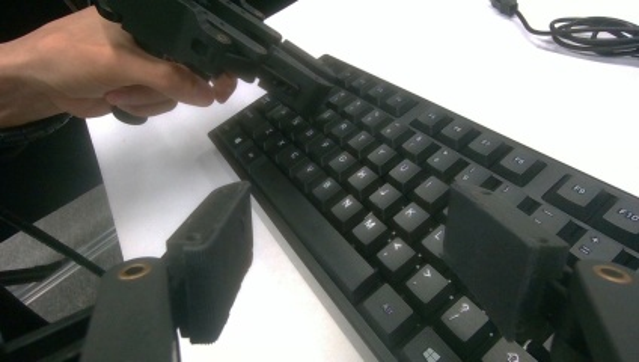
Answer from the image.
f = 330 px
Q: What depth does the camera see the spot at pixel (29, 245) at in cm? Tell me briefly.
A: 128 cm from the camera.
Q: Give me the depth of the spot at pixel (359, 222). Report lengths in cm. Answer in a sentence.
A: It's about 17 cm away.
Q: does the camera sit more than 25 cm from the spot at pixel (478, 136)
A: no
